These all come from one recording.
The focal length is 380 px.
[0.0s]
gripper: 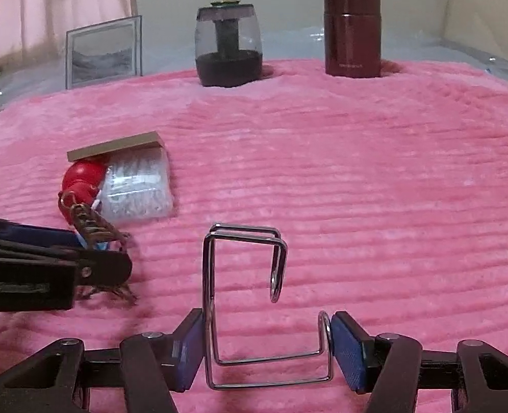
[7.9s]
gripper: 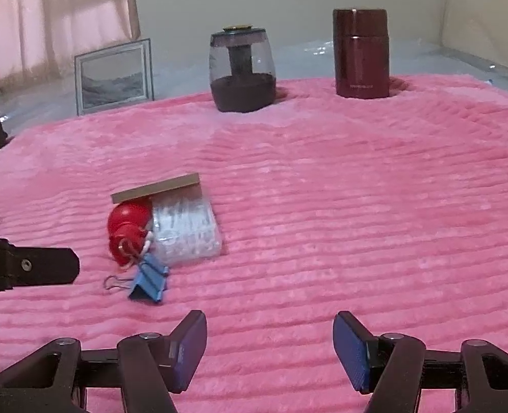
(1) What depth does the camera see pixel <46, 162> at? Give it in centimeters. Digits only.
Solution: 59.4
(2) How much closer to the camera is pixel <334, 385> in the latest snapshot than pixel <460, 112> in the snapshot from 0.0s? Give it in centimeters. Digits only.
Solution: 28.0
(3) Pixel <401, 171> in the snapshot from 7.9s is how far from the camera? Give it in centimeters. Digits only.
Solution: 42.5
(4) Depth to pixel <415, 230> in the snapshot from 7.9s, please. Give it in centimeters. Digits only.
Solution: 32.8
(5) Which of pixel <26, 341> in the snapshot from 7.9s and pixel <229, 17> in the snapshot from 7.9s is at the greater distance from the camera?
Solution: pixel <229, 17> in the snapshot from 7.9s
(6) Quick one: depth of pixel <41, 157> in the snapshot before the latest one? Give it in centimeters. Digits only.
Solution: 44.9
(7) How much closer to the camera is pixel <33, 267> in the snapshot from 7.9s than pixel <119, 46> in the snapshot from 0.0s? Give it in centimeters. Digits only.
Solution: 69.4
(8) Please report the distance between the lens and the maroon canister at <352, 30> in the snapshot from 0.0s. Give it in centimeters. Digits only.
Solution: 64.1
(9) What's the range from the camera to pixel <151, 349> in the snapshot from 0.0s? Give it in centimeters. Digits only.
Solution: 8.5
